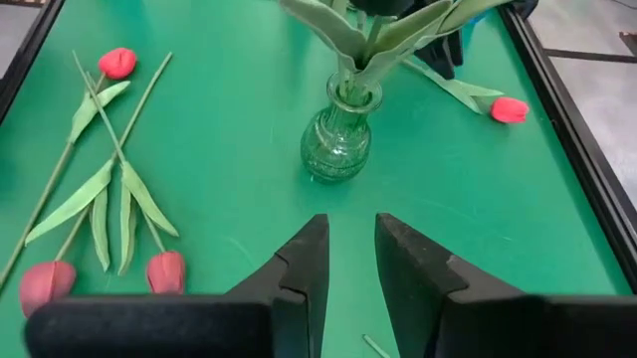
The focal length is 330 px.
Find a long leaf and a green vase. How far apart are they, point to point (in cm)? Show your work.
Long leaf: pixel (83, 197), depth ≈ 31.8 cm
Green vase: pixel (336, 135), depth ≈ 31.3 cm
Gap in the image plane ≈ 25.7 cm
Depth gap = 31.8 - 31.3 = 0.5 cm
Total distance = √(gap in the image plane² + depth gap²) = √(25.7² + 0.5²) = 25.7 cm
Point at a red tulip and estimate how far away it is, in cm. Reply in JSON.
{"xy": [50, 277], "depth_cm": 26.7}
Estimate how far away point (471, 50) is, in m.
0.550
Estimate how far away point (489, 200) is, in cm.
40.7
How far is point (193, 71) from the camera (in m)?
0.433
